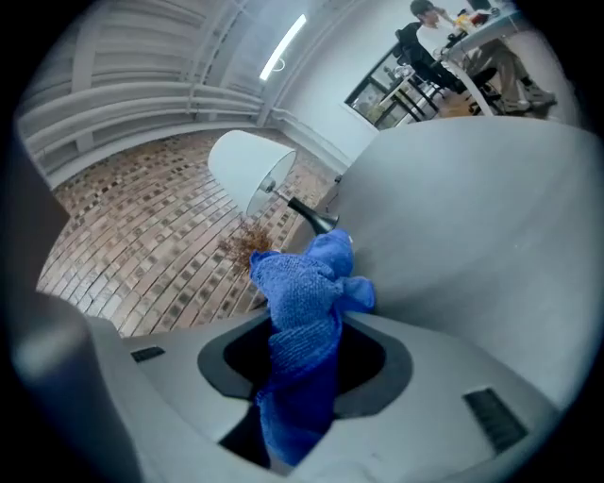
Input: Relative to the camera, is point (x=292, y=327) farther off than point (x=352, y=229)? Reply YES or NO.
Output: NO
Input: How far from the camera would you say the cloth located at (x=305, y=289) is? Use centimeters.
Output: 8.2 cm
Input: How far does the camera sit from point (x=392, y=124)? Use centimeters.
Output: 230.9 cm
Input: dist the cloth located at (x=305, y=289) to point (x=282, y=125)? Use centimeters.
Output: 385.9 cm
